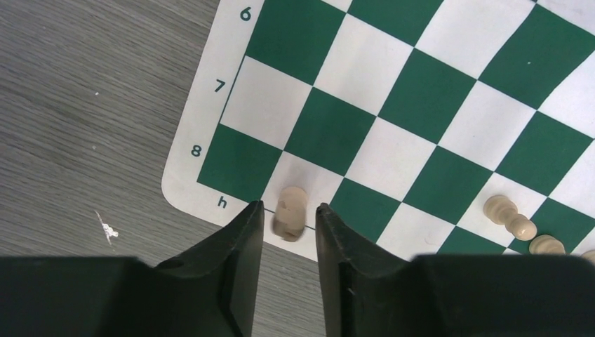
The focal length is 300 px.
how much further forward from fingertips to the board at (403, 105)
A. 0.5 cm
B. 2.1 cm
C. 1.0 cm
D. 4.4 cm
D. 4.4 cm
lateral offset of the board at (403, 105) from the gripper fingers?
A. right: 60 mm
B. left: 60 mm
A. right: 60 mm
